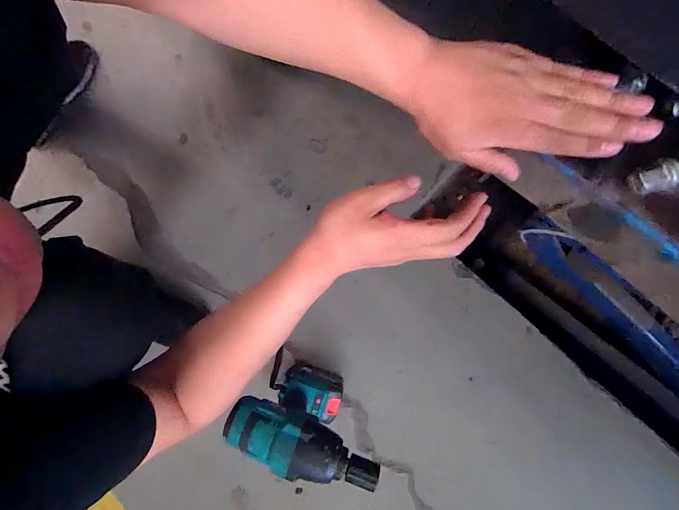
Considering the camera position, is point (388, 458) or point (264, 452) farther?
point (388, 458)

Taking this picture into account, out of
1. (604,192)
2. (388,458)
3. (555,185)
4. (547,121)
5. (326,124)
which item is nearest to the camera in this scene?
(547,121)

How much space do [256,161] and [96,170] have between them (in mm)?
378

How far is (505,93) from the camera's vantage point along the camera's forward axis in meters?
0.272

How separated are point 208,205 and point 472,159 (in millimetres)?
593

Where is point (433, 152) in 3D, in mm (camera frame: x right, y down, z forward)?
(205, -226, 682)

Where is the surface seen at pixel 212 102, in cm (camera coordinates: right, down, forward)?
(-31.7, -38.0, 77.0)

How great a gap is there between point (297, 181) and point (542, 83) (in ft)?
1.760

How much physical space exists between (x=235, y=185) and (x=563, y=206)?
63.5 centimetres

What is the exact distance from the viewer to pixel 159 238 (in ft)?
2.274

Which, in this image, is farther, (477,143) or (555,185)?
(555,185)

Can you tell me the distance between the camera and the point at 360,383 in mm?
680

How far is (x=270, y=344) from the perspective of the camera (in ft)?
1.122

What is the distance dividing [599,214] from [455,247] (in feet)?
0.529

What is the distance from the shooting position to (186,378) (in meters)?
0.311

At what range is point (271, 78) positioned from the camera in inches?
30.14

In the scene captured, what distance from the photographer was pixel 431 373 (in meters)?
0.647

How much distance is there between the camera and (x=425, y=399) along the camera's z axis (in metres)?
0.633

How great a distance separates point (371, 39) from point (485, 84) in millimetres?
107

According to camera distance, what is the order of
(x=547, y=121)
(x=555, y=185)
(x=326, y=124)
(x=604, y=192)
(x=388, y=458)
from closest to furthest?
(x=547, y=121) → (x=604, y=192) → (x=555, y=185) → (x=388, y=458) → (x=326, y=124)

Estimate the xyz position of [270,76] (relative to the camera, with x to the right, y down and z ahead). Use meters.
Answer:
(-0.170, -0.441, 0.766)

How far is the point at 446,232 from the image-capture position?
29.3 cm

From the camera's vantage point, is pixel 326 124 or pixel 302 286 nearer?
pixel 302 286
